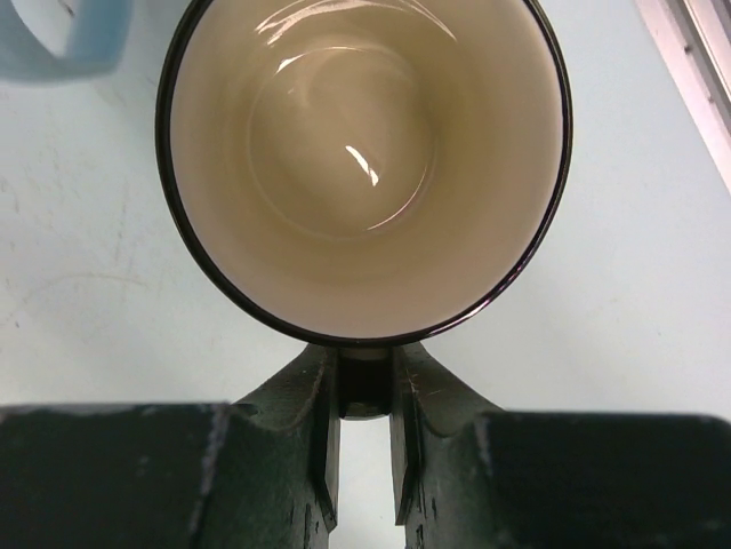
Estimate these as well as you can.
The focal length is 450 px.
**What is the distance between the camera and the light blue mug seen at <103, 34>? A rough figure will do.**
16 centimetres

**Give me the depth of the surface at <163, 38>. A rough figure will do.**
16 centimetres

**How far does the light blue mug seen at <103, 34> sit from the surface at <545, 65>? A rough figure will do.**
15 centimetres

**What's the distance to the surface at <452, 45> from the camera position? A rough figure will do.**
12 centimetres

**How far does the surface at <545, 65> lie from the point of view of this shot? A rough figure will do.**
10 centimetres

